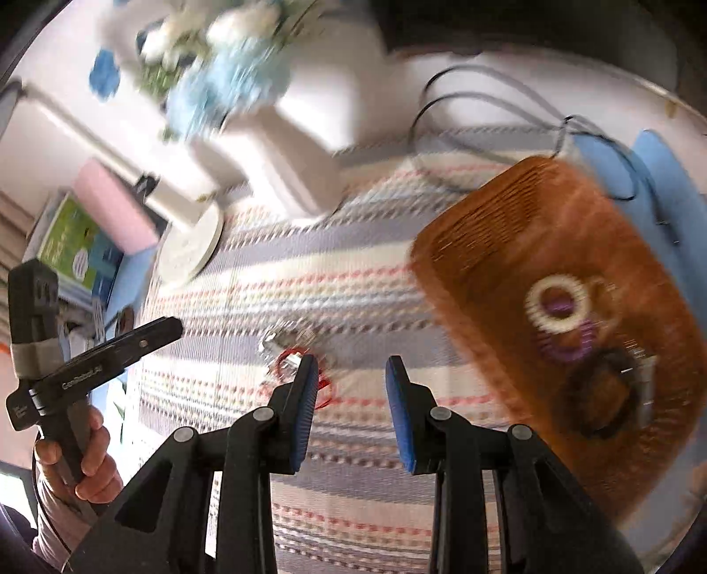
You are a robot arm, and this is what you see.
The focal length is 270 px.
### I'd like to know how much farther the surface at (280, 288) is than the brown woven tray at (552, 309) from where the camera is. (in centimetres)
13.3

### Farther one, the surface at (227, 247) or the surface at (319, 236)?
surface at (227, 247)

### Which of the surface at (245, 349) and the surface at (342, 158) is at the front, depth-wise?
surface at (245, 349)

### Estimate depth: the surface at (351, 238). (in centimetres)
29.7

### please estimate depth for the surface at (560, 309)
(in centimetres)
16.9

